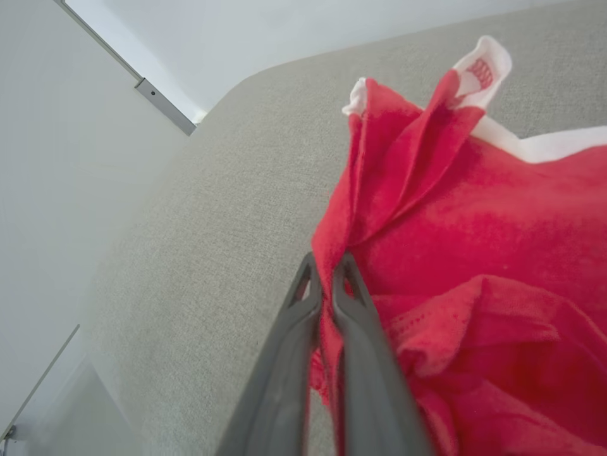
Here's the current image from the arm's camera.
<question>Quick one: depth of the point at x=263, y=133? Roughly is fine. Tell me briefly.</question>
<answer>40 centimeters, roughly.</answer>
<question>Let me know whether the point at x=234, y=387 is farther from the camera than 12 centimeters. Yes or no?</question>
<answer>Yes</answer>
<question>Could you check which is nearer to the camera, the point at x=251, y=309 or the point at x=277, y=171? Tell me briefly.</question>
<answer>The point at x=251, y=309, by the look of it.</answer>
<question>Based on this photo, what's the distance between the point at x=210, y=37 and the point at x=234, y=387? Roughly is fine. Tell me briefly.</question>
<answer>My estimate is 82 centimeters.</answer>
<question>The point at x=97, y=145 farther than the point at x=380, y=385 by? Roughly is fine. Tell me briefly.</question>
<answer>By about 97 centimeters.</answer>
